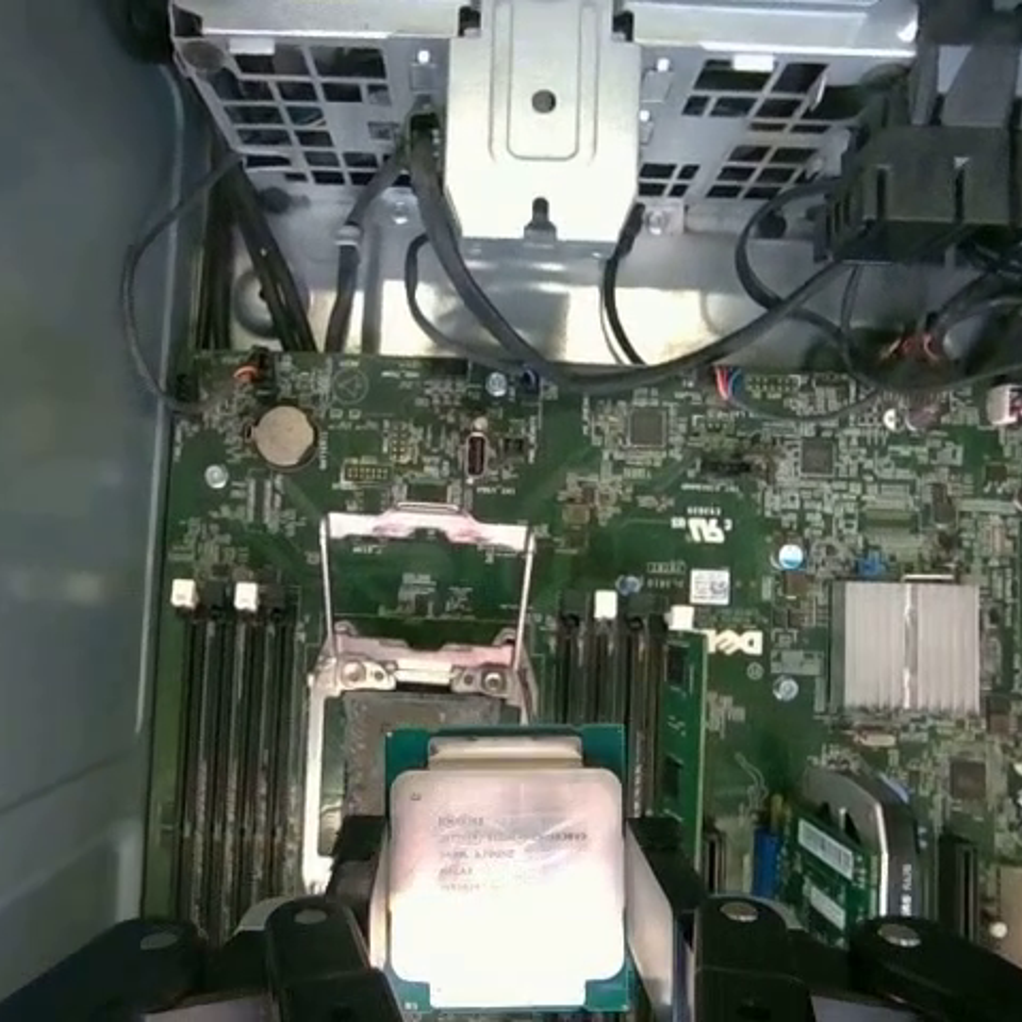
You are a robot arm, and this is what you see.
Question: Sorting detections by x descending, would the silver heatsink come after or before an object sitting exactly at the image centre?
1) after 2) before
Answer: 2) before

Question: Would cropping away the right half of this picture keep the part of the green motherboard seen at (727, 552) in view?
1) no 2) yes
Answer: 1) no

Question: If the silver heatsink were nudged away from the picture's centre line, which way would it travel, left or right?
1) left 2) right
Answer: 2) right

